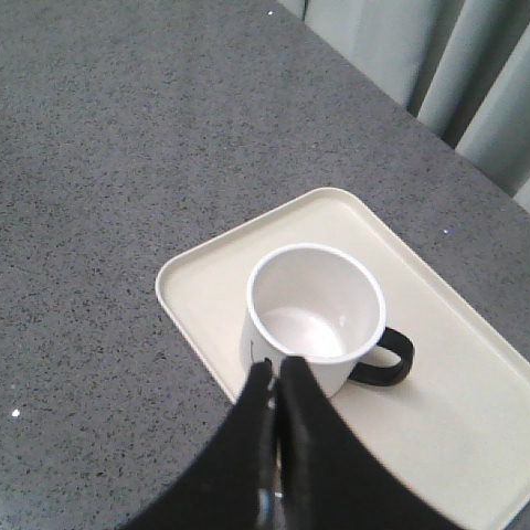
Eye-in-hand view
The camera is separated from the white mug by 439 mm.
